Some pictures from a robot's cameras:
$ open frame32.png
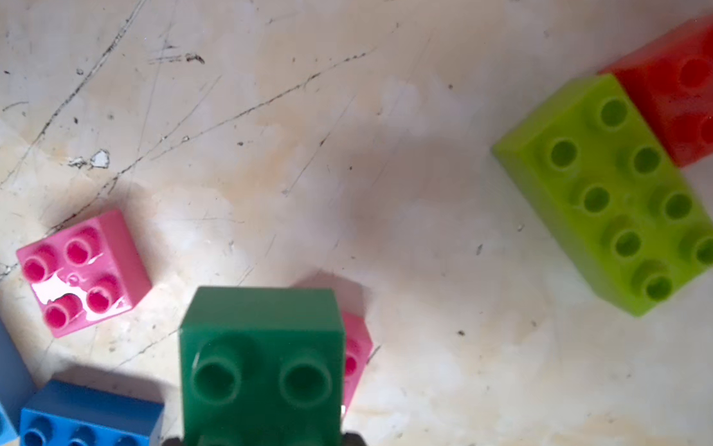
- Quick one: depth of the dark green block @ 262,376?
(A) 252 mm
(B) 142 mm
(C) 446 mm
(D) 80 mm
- D
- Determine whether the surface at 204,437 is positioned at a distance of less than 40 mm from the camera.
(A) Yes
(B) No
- B
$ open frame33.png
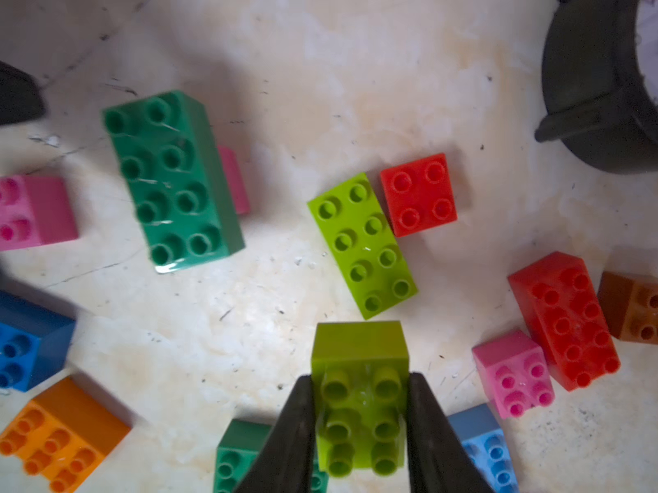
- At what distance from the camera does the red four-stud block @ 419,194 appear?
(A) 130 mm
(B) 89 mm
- A
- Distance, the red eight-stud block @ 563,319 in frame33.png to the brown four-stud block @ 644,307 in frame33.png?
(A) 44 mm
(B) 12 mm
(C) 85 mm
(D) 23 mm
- A
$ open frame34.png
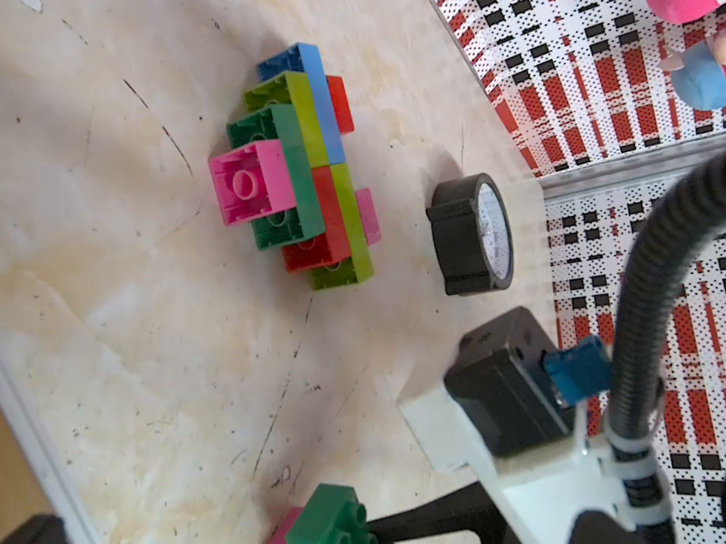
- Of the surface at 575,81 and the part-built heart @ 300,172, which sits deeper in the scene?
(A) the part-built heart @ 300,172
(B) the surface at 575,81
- B
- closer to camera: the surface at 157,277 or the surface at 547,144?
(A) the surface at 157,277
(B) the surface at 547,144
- A
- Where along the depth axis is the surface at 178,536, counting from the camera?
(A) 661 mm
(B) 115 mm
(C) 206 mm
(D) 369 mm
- C
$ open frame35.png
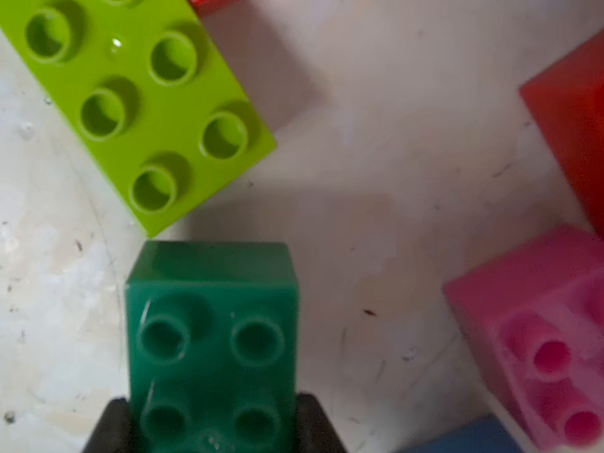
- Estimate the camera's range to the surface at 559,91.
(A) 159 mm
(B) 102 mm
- B
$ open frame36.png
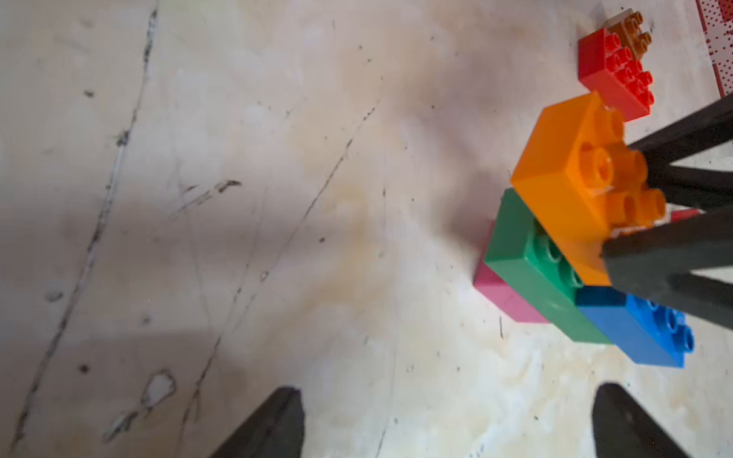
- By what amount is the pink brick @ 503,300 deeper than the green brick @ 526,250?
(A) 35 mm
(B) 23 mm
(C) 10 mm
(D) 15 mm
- A
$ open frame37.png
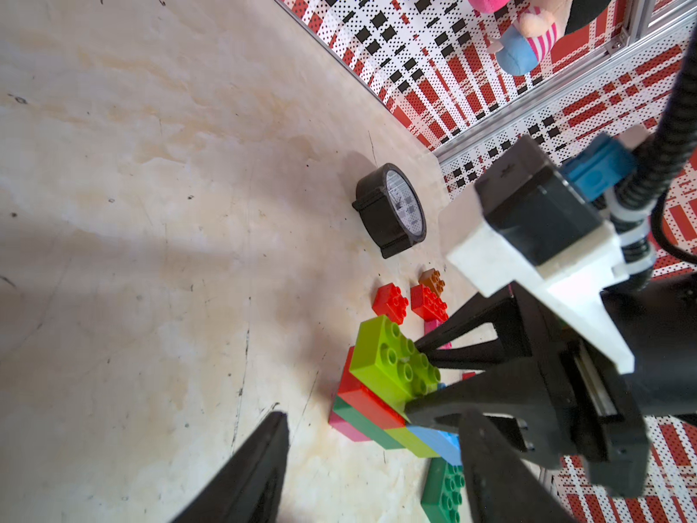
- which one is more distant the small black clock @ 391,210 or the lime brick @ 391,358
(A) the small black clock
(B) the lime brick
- A
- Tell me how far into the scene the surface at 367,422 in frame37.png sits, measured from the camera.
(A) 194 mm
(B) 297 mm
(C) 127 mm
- A
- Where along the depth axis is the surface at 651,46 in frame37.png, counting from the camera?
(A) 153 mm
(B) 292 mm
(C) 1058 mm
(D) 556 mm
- D
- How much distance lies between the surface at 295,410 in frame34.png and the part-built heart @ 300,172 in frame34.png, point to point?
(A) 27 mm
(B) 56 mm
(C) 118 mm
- C
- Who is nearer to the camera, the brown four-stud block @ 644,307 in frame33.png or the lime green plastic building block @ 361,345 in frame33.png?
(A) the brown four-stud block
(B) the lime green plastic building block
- B
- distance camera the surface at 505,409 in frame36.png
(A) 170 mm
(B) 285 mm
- A
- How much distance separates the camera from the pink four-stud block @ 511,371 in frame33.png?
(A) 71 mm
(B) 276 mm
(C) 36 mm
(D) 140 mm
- D
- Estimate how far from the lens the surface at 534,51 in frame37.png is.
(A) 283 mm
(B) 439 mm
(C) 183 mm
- B
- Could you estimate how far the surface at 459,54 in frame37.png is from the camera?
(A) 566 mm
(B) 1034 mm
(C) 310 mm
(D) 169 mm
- A
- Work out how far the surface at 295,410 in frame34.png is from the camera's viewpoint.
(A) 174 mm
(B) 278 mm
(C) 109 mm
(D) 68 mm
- B
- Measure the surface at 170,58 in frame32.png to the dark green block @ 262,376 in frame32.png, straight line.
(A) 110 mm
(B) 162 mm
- A
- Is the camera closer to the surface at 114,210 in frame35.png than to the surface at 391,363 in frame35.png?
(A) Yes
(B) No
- A
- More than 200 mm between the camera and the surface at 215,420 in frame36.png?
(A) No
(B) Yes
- A
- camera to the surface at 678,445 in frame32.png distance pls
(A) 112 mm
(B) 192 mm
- B
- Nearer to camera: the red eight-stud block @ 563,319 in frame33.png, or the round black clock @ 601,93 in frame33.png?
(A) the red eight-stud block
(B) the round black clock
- B
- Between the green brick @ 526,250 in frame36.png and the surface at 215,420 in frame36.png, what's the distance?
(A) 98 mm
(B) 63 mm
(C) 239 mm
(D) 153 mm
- A
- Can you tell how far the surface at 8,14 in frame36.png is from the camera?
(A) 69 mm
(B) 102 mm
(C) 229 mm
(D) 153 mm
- B
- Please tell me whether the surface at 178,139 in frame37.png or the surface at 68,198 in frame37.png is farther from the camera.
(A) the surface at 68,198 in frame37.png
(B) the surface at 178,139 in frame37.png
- B
